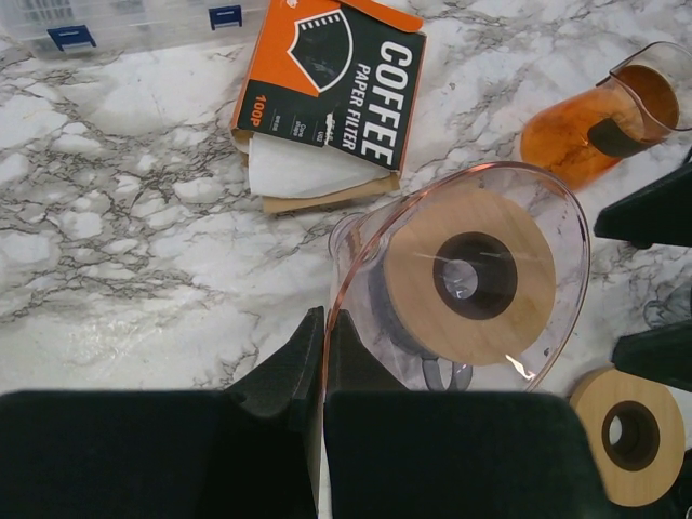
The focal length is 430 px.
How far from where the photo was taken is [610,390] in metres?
0.382

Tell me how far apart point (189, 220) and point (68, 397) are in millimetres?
340

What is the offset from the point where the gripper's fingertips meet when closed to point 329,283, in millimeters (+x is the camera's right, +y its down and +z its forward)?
(-11, -2, 219)

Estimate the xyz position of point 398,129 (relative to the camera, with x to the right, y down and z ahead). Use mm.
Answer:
(40, -111, 347)

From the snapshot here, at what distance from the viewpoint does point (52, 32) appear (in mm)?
310

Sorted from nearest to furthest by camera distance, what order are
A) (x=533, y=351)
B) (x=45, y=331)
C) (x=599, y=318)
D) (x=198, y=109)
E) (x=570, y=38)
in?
(x=533, y=351) → (x=45, y=331) → (x=198, y=109) → (x=599, y=318) → (x=570, y=38)

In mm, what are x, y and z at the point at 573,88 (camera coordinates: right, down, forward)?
(243, -192, 455)

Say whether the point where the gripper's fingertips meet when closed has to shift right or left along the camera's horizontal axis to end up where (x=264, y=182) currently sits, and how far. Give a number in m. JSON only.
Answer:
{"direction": "left", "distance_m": 0.060}

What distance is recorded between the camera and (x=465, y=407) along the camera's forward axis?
0.109ft

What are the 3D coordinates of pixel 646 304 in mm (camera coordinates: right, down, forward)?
(307, 41, 434)

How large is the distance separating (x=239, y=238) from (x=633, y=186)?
414mm

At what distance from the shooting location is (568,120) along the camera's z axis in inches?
14.97

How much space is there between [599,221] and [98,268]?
0.344 meters

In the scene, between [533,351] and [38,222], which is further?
[38,222]

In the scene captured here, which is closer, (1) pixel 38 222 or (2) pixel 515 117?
(1) pixel 38 222

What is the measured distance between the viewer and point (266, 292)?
0.357 metres

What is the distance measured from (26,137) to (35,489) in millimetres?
404

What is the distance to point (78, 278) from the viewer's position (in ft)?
1.078

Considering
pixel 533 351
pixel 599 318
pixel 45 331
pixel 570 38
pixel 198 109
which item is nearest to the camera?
pixel 533 351

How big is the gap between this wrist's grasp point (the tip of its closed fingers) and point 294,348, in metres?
0.045

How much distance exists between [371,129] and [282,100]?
0.239ft

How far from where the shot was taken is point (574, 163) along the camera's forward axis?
40.0 cm

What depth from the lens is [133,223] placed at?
343 mm

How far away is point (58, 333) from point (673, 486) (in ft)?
1.830

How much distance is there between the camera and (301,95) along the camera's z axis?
32.8 centimetres

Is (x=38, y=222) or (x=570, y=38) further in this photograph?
(x=570, y=38)

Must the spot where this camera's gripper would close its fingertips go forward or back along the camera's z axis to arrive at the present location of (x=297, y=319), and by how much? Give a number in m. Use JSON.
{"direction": "forward", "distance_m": 0.210}
